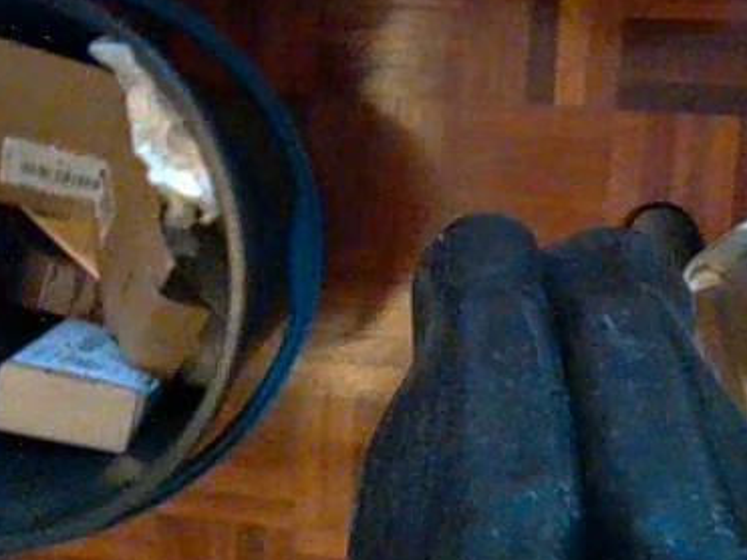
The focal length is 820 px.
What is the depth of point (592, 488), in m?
0.058
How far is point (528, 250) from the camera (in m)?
0.088
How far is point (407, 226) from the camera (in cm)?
67.2
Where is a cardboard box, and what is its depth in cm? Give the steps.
Location: (67, 389)
Opposite edges: (0, 368), (149, 397)
Size in pixels = √((149 − 0)² + (397 − 368)²) = 152 px
True size ≈ 8.5 cm
Depth = focal length × true size ÷ size in pixels = 820 × 8.5 ÷ 152 = 45.9 cm
